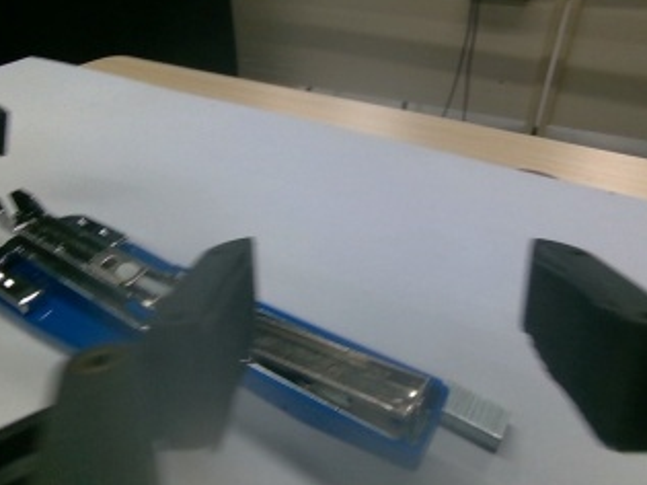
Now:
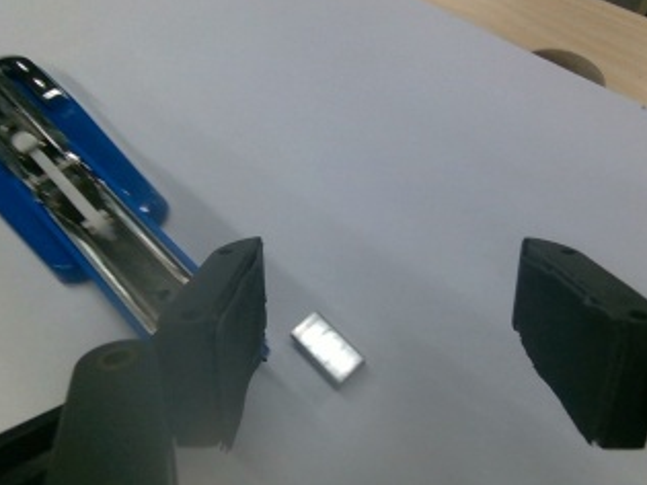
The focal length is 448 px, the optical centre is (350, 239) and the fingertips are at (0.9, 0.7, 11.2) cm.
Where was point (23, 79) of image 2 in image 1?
[90, 230]
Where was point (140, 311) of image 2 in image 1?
[323, 400]
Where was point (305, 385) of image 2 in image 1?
[465, 457]
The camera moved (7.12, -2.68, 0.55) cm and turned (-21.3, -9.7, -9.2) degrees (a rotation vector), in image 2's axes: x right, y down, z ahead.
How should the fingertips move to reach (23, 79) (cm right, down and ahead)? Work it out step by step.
In image 1: (90, 230)
Lens distortion: small
Without the rotation = (90, 230) rotated by (21.3, 9.7, 9.2) degrees = (183, 25)
Disparity in x = 183 - 23 = 160 px
Pixels from centre = 183 - 350 = -167 px
Depth = (focal length * move right - pixels from centre * move ahead) / disparity = (448 * 7.12 - (-167) * 0.55) / 160 = (3189.76 - (-91.85)) / 160 = 3281.61 / 160 = 20.5 cm
Right of the camera ~ -15.1 cm
Down from the camera ~ -7.4 cm
Offset = (right, down, depth) - fingertips = (-15.1, -7.4, 20.5) - (0.9, 0.7, 11.2) = (-16.0, -8.1, 9.3) cm
If I closed now, would that point be between the fingertips? no
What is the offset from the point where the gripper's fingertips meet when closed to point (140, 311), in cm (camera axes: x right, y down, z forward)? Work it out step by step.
In image 1: (323, 400)
Lens distortion: small
Without the rotation = (323, 400) rotated by (21.3, 9.7, 9.2) degrees = (388, 227)
Disparity in x = 388 - 140 = 248 px
Pixels from centre = 388 - 350 = 38 px
Depth = (focal length * move right - pixels from centre * move ahead) / disparity = (448 * 7.12 - 38 * 0.55) / 248 = (3189.76 - 20.9) / 248 = 3168.86 / 248 = 12.8 cm
Right of the camera = (x - centre x) * depth / focal length = (140 - 350) * 12.8 / 448 = -6.0 cm
Down from the camera = (y - centre y) * depth / focal length = (311 - 239) * 12.8 / 448 = 2.1 cm
Offset = (right, down, depth) - fingertips = (-6.0, 2.1, 12.8) - (0.9, 0.7, 11.2) = (-6.9, 1.4, 1.6) cm
If I closed now, would that point be between the fingertips? no
